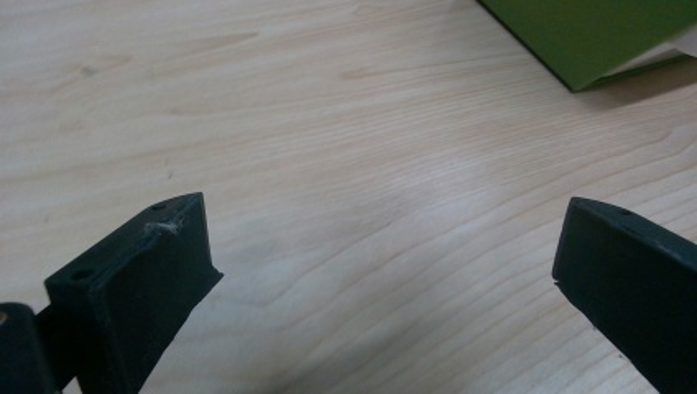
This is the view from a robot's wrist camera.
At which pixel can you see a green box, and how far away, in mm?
(610,33), 168 mm
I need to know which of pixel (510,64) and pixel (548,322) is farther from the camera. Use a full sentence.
When pixel (510,64) and pixel (548,322) are compared by camera distance, the farther is pixel (510,64).
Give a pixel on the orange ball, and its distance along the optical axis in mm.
I can't tell, because I don't see any orange ball.
